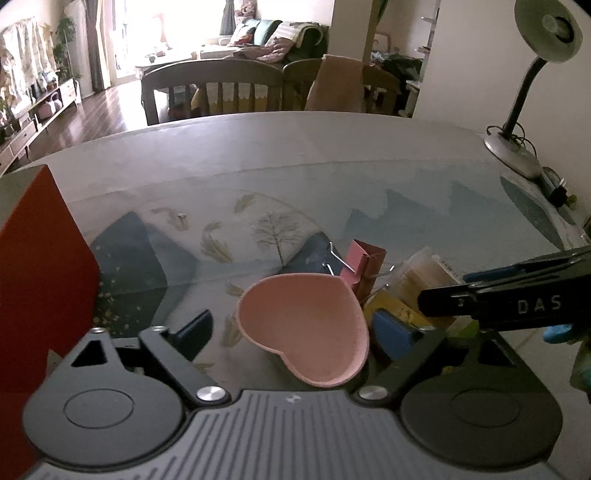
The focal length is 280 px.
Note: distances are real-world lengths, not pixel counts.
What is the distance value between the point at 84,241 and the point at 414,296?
0.253 m

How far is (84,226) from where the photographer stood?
0.230m

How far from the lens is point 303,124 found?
0.414 metres

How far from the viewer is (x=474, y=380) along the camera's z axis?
2.18 inches

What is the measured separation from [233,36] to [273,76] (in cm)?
336.7

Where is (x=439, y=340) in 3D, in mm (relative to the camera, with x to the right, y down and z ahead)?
(55, 35, 90)

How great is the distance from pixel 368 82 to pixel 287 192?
2.716 ft

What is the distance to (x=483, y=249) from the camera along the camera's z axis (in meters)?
0.261

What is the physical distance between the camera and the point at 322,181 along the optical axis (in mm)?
308

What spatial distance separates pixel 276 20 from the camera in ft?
6.623

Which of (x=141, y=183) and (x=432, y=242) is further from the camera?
(x=141, y=183)

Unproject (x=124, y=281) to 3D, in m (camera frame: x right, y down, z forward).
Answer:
(-0.137, 0.028, 0.195)

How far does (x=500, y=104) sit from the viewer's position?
0.634 metres

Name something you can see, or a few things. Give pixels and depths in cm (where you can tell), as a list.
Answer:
- pink heart-shaped dish (307, 325): 15.1 cm
- patterned table (296, 177): 30.8 cm
- yellow box (395, 308)
- red binder clip (364, 268): 16.5 cm
- desk lamp (513, 156): 44.5 cm

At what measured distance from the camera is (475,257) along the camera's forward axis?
0.822 feet

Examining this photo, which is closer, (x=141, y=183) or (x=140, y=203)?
(x=140, y=203)

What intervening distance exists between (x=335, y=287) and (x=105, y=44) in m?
5.024

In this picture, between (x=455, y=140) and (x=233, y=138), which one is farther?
(x=455, y=140)
